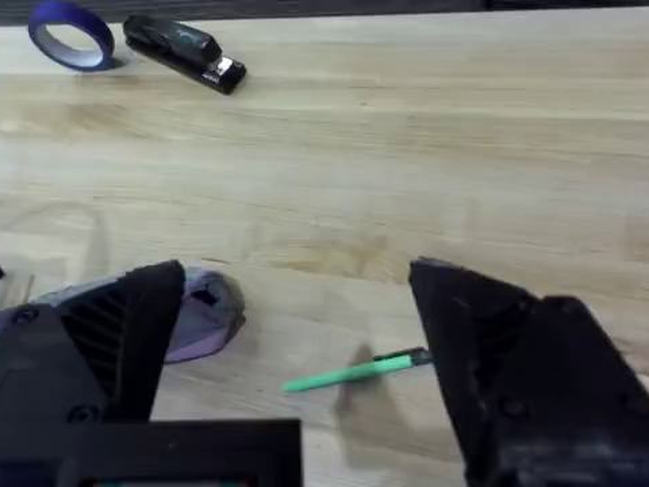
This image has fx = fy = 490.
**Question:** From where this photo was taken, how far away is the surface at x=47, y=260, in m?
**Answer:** 0.538

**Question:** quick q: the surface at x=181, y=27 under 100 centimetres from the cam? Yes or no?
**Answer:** Yes

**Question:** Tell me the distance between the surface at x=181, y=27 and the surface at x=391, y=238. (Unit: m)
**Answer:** 0.337

